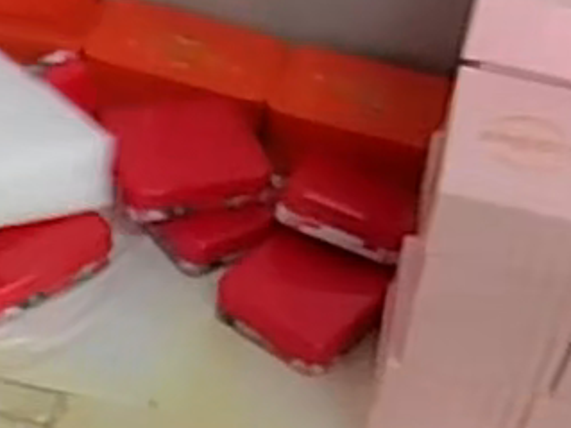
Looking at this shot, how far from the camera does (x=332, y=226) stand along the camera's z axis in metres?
0.642

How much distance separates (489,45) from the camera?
0.536 meters

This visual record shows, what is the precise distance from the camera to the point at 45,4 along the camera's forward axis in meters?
0.702

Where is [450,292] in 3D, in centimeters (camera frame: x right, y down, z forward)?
(6.8, 3.3, 50.6)

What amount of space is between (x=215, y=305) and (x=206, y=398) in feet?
0.206

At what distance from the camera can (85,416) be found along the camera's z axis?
0.577 meters

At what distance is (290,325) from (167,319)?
6.5cm

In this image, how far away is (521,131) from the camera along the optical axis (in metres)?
0.507

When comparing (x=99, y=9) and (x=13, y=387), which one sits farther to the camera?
(x=99, y=9)

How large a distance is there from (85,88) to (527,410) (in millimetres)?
278

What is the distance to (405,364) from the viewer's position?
534 millimetres

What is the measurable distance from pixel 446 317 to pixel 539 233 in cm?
5.8

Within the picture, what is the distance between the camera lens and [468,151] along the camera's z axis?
49.5 cm

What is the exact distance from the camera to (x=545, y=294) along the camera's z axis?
49.9 cm

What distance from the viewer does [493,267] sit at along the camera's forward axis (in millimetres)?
495

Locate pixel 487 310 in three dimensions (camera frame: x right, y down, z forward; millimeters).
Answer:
(84, 40, 509)

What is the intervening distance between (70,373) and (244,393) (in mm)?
87

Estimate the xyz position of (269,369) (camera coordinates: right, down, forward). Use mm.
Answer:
(-8, 79, 611)

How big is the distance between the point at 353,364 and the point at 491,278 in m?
0.135
